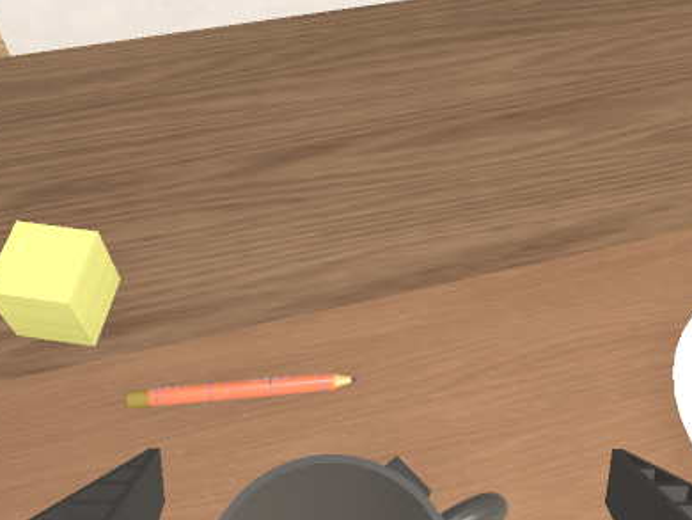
depth from camera for the block at column 54, row 283
[cm] No need to be exact. -> 37 cm
How far is the pen at column 235, row 389 from where the picture was taken? [cm] No need to be exact. -> 37 cm
How much more remote from the camera is the spot at pixel column 613, row 96 than the spot at pixel column 148, row 235? [cm] No need to be exact. -> 7 cm
distance camera the spot at pixel column 322, row 471
[cm] No need to be exact. -> 25 cm
So how far is the pen at column 235, row 389 from the block at column 54, row 283? [cm] No need to be exact. -> 11 cm
